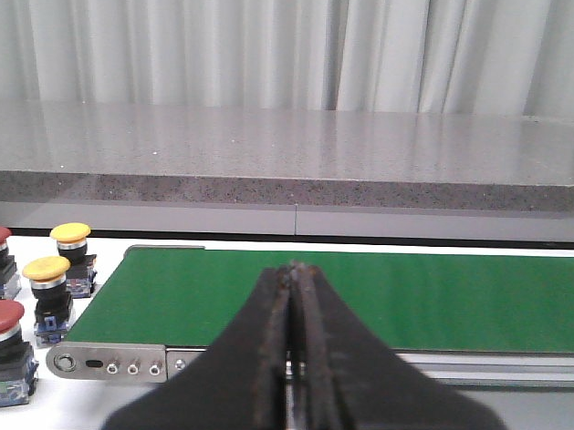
Operator: Please determine whether the green belt near x=360, y=297 is closer to the camera than the point at x=40, y=17. Yes or no?
Robot: yes
Operator: distance the point at x=215, y=303 and the point at x=93, y=214
Robot: 343mm
Operator: What is the depth value of the point at x=93, y=214?
Robot: 626mm
Operator: How far away does the point at x=434, y=352 sit from the point where this was shot?
Robot: 320mm
Operator: I'm wondering how far the green belt near x=360, y=297 is from the point at x=527, y=340.
Robot: 125mm
